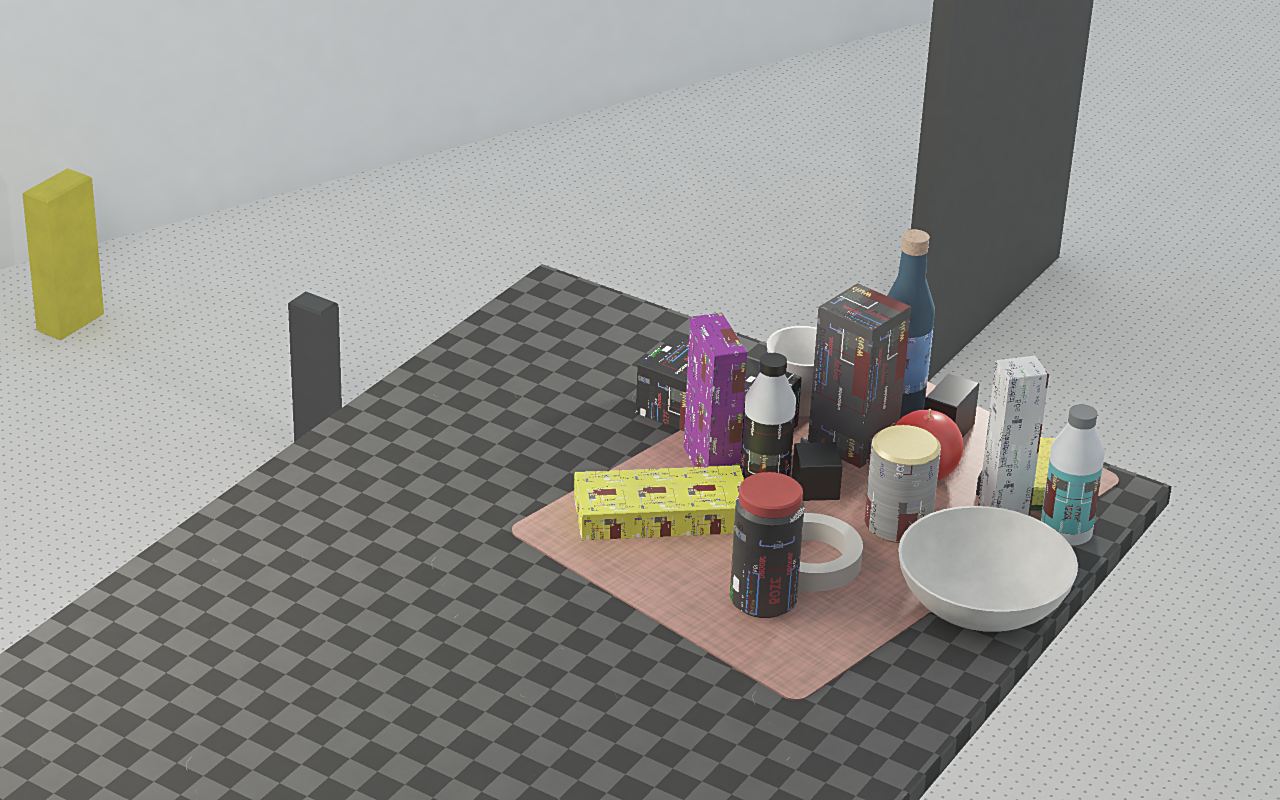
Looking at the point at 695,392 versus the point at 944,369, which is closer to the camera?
the point at 695,392

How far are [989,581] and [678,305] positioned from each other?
2204mm

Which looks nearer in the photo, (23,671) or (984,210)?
(23,671)

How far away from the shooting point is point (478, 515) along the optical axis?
2945 mm

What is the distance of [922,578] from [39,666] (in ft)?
3.005

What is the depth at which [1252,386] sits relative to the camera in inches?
190.57

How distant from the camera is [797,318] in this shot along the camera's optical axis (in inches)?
196.43

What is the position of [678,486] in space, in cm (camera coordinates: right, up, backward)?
(4.2, -9.5, -293.9)

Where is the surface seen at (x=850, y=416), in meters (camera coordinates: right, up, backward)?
(0.236, -0.019, -3.018)

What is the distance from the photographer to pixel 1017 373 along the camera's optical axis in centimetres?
285.1

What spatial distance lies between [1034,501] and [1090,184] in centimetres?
260.1

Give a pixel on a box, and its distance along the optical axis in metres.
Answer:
[657,502], 2.912 metres

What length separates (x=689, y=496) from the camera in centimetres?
292.4

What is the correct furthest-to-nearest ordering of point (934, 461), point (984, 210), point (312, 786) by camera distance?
1. point (984, 210)
2. point (934, 461)
3. point (312, 786)

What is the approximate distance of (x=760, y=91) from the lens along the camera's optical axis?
578.3cm

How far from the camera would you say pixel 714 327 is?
2.952m

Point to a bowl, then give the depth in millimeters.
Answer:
(987,567), 2876 millimeters

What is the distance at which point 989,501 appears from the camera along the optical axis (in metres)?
2.940

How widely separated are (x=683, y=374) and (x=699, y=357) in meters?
0.116
